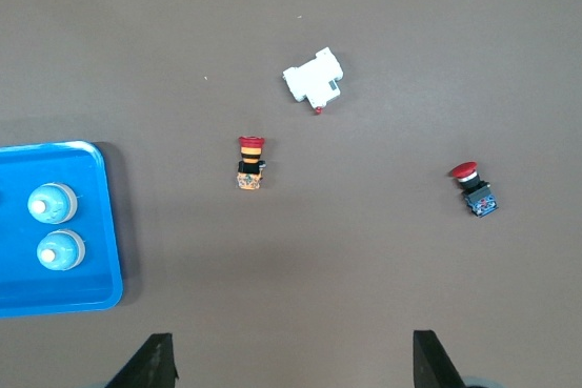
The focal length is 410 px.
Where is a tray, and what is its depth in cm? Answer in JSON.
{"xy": [17, 286], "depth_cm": 65.8}
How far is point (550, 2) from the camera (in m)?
0.583
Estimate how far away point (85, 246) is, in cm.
64.6
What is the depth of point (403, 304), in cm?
64.3
